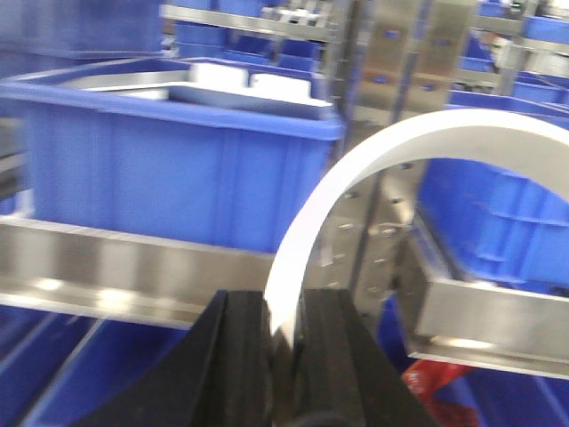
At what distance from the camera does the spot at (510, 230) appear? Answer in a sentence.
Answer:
The estimated depth of the spot at (510, 230) from the camera is 50.6 centimetres.
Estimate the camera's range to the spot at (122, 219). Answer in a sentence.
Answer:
The spot at (122, 219) appears at a camera distance of 48.6 centimetres.
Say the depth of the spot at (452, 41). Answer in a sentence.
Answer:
The spot at (452, 41) appears at a camera distance of 48.1 centimetres.
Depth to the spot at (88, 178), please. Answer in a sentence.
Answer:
Judging by eye, the spot at (88, 178) is 47.6 centimetres from the camera.
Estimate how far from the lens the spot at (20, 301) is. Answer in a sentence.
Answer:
The distance between the lens and the spot at (20, 301) is 49.9 centimetres.
